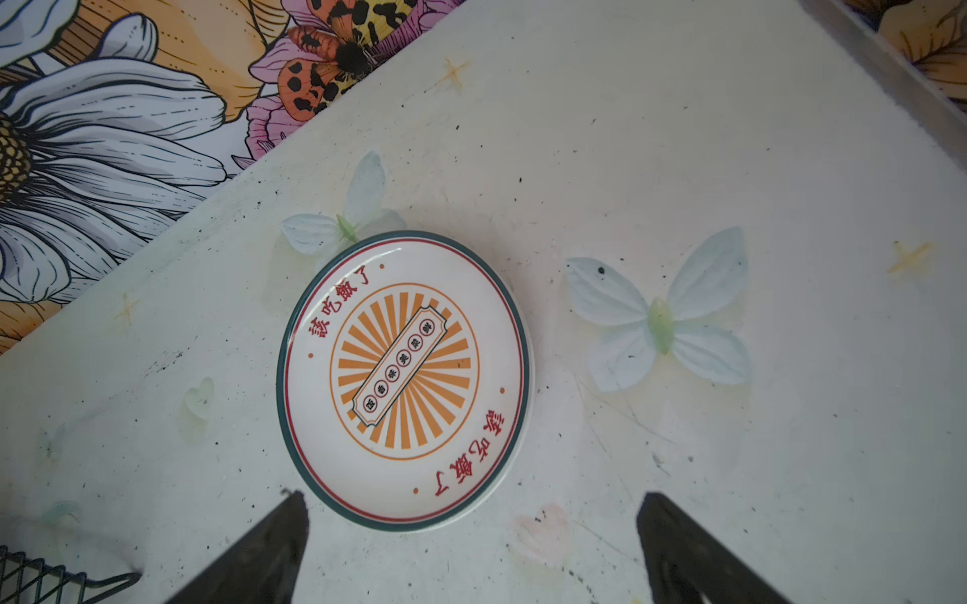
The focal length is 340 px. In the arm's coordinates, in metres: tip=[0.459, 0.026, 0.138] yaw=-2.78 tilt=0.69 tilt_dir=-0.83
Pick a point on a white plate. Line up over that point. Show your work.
White plate: pixel (403, 381)
Where the gripper would land: (523, 445)
Offset right in the picture: about -0.083 m
Offset up in the picture: about 0.034 m
Picture right, in the arm's axes = (cos(yaw), sin(yaw)) = (cos(-2.78), sin(-2.78)) = (-0.935, -0.354)
Picture up, in the arm's axes = (-sin(yaw), cos(yaw)) = (0.354, -0.935)
Move = offset right * picture right + offset up * picture up = -0.083 * (-0.935, -0.354) + 0.034 * (0.354, -0.935) = (0.090, -0.002) m
New position = tip + move = (0.459, 0.026) + (0.090, -0.002) = (0.549, 0.024) m
Length of the move = sqrt(0.090^2 + (-0.002)^2) = 0.090 m
Lined up before the move (within 0.02 m)? 0.090 >= 0.02, so no
